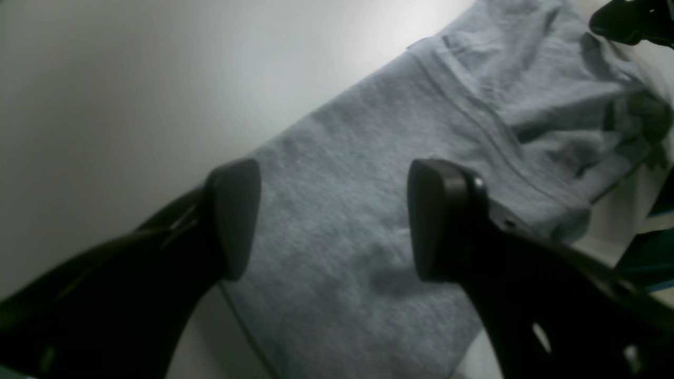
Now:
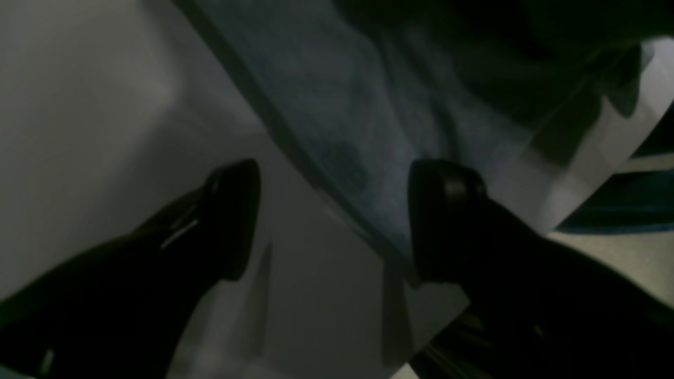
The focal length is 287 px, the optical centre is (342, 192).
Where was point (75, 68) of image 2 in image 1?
hidden
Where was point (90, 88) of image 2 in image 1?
hidden
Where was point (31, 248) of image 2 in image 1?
out of view
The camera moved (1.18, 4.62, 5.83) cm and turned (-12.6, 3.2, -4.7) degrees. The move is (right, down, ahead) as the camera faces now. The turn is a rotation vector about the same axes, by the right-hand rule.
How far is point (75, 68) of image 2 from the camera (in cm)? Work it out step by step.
In image 1: hidden, so can't triangulate
Depth ≈ 13.3 cm
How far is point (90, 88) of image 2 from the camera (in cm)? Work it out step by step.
In image 1: hidden, so can't triangulate
Depth ≈ 13.3 cm
